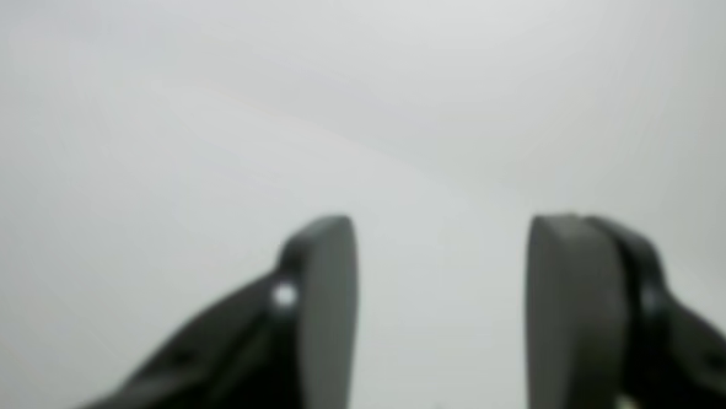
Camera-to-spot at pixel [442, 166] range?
17.8 cm
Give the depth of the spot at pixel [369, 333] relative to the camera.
18.4 cm
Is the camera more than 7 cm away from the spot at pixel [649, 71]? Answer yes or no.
yes
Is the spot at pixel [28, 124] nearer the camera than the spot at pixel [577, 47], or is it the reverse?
the spot at pixel [577, 47]
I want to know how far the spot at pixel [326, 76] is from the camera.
18.8 cm
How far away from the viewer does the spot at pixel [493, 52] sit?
17.5 cm
